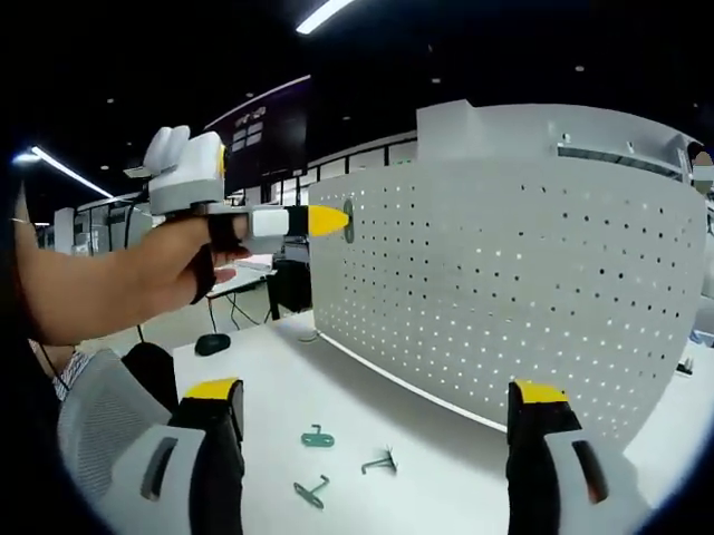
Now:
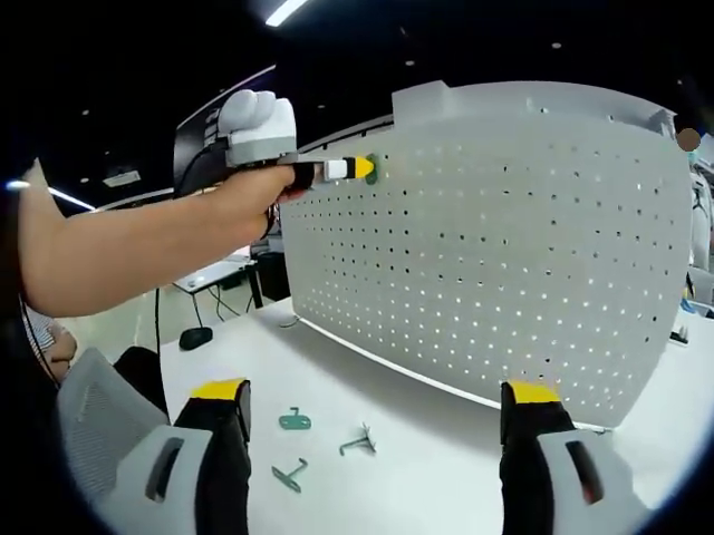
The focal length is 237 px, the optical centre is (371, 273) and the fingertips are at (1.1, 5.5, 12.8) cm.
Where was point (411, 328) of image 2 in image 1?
[423, 349]
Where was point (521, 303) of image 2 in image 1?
[527, 335]
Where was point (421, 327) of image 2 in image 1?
[433, 349]
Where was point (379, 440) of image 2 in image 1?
[400, 461]
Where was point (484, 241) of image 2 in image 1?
[497, 275]
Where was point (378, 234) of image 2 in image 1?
[399, 259]
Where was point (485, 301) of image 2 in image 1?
[494, 330]
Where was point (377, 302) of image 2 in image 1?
[393, 323]
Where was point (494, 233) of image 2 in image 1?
[506, 269]
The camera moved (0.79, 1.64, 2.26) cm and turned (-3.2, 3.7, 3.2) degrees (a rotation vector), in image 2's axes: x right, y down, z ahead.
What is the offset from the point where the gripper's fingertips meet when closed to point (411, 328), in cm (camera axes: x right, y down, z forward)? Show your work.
In image 1: (423, 349)
Lens distortion: small
Without the rotation = (423, 349) rotated by (3.2, -3.7, -3.2) degrees = (410, 331)
Parallax in y = 331 - 328 = 3 px, too small to triangulate
Depth ≈ 33.7 cm
Right of the camera ≈ 5.8 cm
Down from the camera ≈ 8.1 cm
Offset = (right, down, depth) - fingertips = (5.8, 8.1, 33.7) - (1.1, 5.5, 12.8) = (4.7, 2.6, 20.9) cm
Between the fingers? no
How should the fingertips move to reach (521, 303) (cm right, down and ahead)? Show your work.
In image 1: (527, 335)
Lens distortion: too large to triangulate
Depth ≈ 22.1 cm
Right of the camera ≈ 16.5 cm
Down from the camera ≈ 3.4 cm
Offset = (right, down, depth) - fingertips = (16.5, 3.4, 22.1) - (1.1, 5.5, 12.8) = (15.4, -2.1, 9.3) cm
Between the fingers? no
